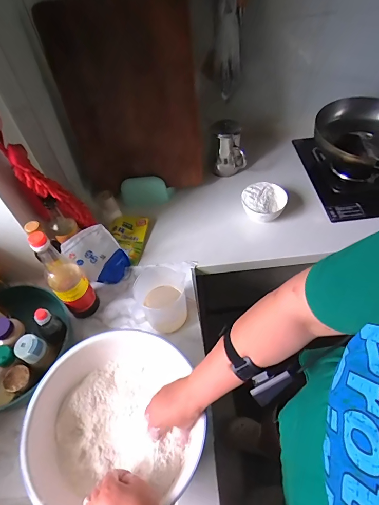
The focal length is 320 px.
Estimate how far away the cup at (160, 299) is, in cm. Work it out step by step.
Edges: (160, 266), (160, 333)
Real span ≈ 16.2 cm
Span in the image = 333 - 266 = 67 px
Depth = focal length * real span / span in the image = 320 * 16.2 / 67 = 77.4 cm
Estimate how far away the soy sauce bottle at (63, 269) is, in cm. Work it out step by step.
Edges: (30, 233), (92, 315)
Real span ≈ 23.2 cm
Span in the image = sqrt((92 - 30)^2 + (315 - 233)^2) = 103 px
Depth = focal length * real span / span in the image = 320 * 23.2 / 103 = 72.1 cm
